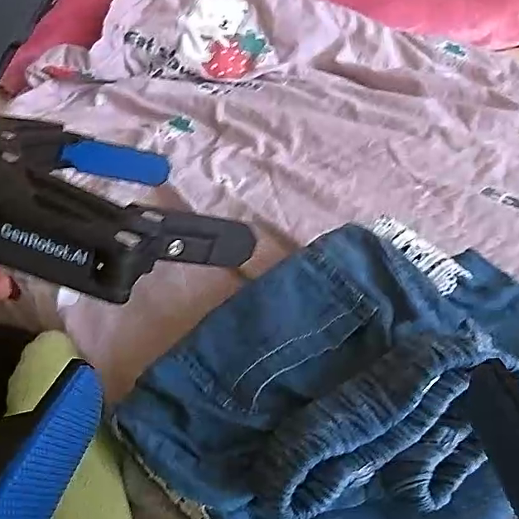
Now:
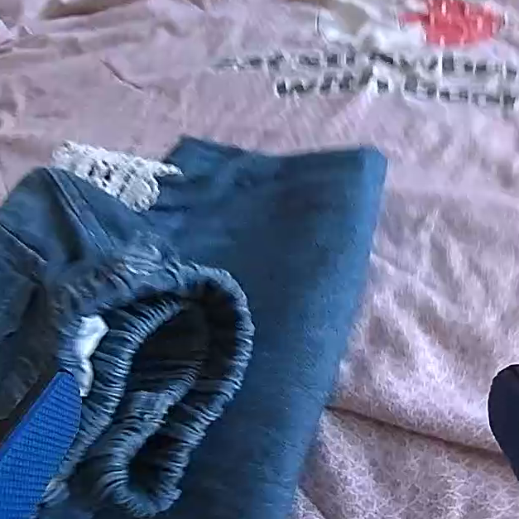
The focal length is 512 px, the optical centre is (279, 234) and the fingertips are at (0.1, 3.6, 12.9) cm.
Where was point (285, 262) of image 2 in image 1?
out of view
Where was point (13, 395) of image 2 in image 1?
[352, 400]
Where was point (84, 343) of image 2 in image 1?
[429, 383]
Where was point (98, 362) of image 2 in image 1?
[426, 398]
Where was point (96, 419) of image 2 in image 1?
[410, 435]
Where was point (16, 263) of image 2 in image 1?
[342, 297]
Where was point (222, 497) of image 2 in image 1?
[464, 513]
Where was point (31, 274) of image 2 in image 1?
[356, 311]
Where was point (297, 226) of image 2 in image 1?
out of view
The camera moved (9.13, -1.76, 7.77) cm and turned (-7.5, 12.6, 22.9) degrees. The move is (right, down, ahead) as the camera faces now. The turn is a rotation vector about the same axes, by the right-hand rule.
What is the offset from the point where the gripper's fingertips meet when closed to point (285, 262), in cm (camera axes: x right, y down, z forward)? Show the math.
Match in image 1: out of view, so can't triangulate
Depth by eye: about 18.9 cm
Right of the camera = (x - centre x) * depth / focal length = (285 - 279) * 18.9 / 512 = 0.2 cm
Down from the camera = (y - centre y) * depth / focal length = (262 - 234) * 18.9 / 512 = 1.0 cm
From the fingertips = (right, down, depth) - fingertips = (0.2, 1.0, 18.9) - (0.1, 3.6, 12.9) = (0.1, -2.6, 6.0) cm
Between the fingers? no
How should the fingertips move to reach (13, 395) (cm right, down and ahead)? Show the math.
Match in image 1: (352, 400)
Lens distortion: too large to triangulate
Depth by eye: about 14.3 cm
Right of the camera: about -8.6 cm
Down from the camera: about 5.2 cm
From the fingertips = (right, down, depth) - fingertips = (-8.6, 5.2, 14.3) - (0.1, 3.6, 12.9) = (-8.7, 1.6, 1.4) cm
Between the fingers? no
